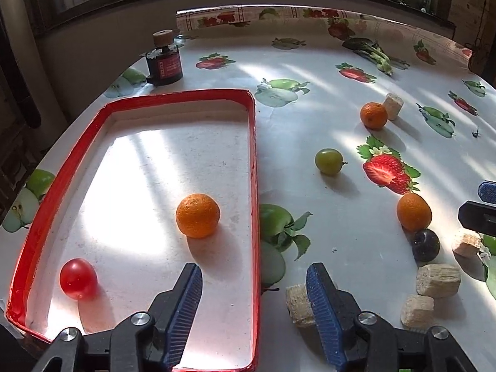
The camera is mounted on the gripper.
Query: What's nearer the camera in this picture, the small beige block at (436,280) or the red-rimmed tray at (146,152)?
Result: the small beige block
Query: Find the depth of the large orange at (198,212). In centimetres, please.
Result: 18.8 centimetres
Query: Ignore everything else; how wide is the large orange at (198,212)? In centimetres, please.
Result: 3.4 centimetres
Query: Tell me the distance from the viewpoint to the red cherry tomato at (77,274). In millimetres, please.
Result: 152 millimetres
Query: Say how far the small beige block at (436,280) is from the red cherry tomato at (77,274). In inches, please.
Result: 10.6 inches
